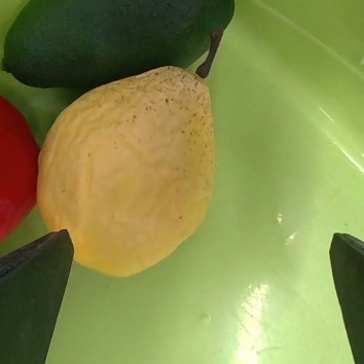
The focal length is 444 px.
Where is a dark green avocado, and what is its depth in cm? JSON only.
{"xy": [118, 10], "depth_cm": 16.9}
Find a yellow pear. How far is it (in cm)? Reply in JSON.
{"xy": [129, 167], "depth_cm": 15.4}
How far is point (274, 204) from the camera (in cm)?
22.4
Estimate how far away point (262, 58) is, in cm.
21.9
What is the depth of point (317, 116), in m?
0.222
